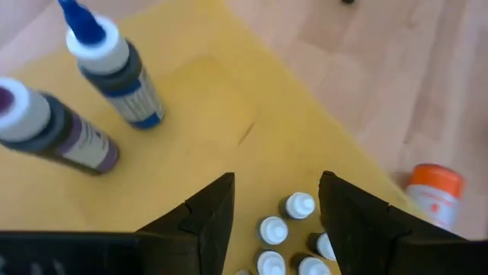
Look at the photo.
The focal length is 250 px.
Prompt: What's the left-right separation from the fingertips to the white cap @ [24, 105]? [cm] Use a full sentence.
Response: Measured sideways from the fingers, the position of the white cap @ [24, 105] is 11.5 centimeters left.

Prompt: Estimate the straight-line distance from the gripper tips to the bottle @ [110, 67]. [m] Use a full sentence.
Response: The gap between the jaw tips and the bottle @ [110, 67] is about 0.106 meters.

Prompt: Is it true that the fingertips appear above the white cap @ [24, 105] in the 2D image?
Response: No.

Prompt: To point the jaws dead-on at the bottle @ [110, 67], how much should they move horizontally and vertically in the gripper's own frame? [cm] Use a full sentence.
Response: Aligning the claw with the bottle @ [110, 67] in gripper coordinates takes 8.5 centimeters left and 4.7 centimeters up.

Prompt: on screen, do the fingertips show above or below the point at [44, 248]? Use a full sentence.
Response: The fingertips appear above the point at [44, 248] in the 2D image.

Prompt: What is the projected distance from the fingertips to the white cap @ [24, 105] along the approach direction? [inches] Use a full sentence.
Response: Projected onto the approach axis, the distance from the fingertips to the white cap @ [24, 105] comes to 0.7 inches.

